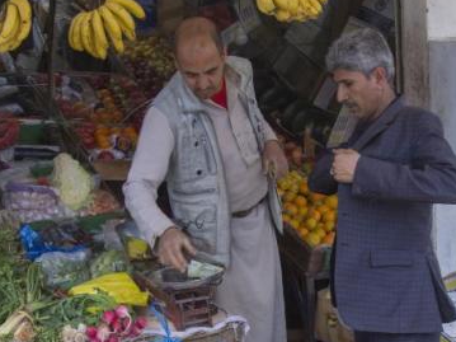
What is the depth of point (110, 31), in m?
4.047
